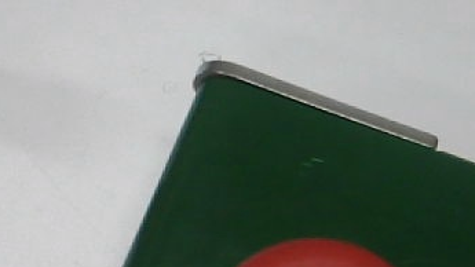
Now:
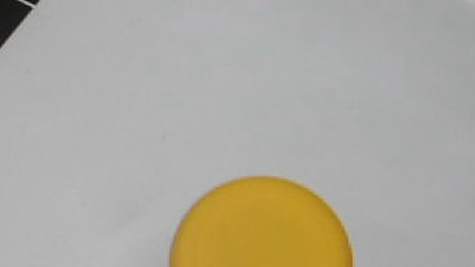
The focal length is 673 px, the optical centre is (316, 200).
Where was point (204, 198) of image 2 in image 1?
out of view
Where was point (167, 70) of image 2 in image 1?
out of view
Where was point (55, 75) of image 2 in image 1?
out of view
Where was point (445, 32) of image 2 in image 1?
out of view
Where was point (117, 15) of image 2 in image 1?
out of view
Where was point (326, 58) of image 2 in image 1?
out of view
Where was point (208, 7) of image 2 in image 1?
out of view
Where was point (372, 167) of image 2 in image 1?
out of view
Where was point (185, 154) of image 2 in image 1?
out of view
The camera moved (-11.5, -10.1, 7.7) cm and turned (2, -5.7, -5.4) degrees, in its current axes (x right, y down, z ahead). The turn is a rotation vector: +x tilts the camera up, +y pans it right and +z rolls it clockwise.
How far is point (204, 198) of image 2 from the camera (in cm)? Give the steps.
Match in image 1: out of view, so can't triangulate
Depth by eye ≈ 14.4 cm
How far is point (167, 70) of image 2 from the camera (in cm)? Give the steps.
Match in image 1: out of view, so can't triangulate
Depth by eye ≈ 24.0 cm
